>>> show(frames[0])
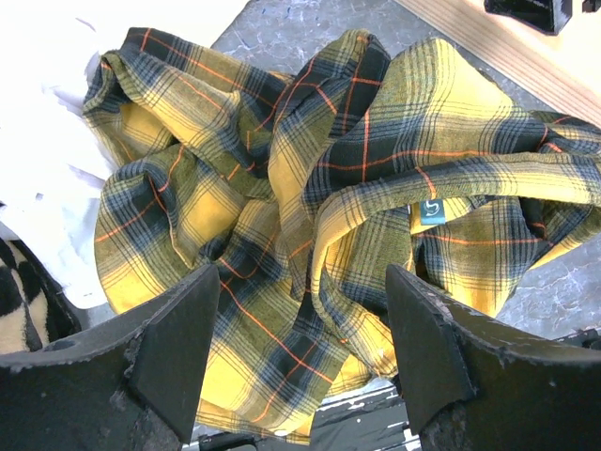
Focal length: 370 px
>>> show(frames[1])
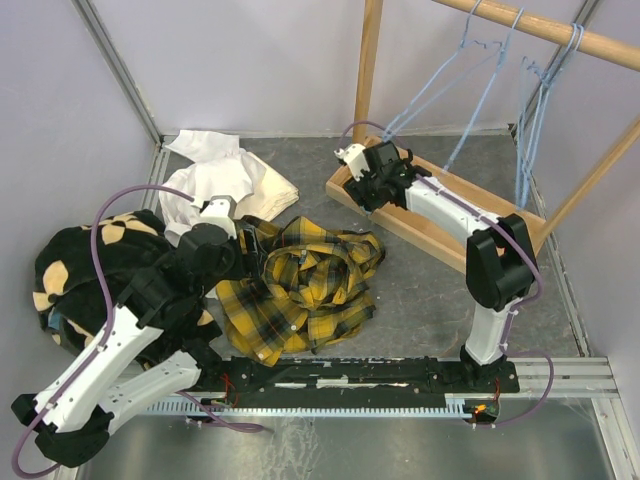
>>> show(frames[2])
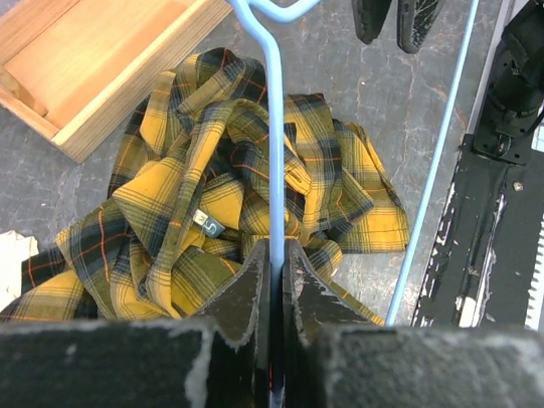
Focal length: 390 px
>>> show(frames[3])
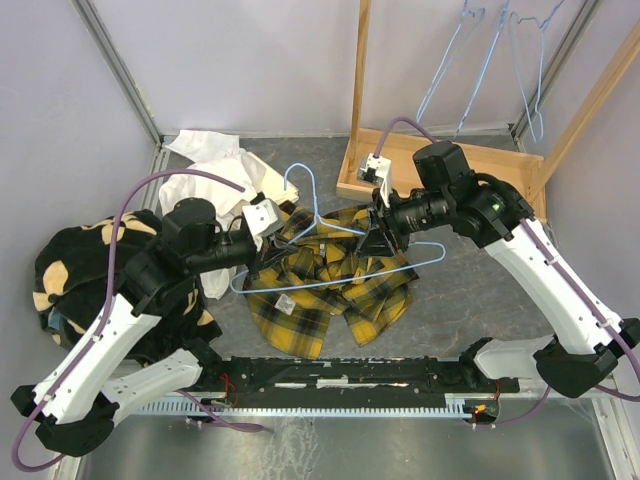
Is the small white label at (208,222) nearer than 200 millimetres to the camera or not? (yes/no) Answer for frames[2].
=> no
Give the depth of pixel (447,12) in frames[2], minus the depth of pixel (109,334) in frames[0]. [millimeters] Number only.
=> 507
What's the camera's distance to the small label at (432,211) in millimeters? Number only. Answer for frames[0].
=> 227
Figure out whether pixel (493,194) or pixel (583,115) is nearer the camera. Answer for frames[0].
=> pixel (493,194)
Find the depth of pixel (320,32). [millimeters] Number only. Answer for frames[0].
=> 400
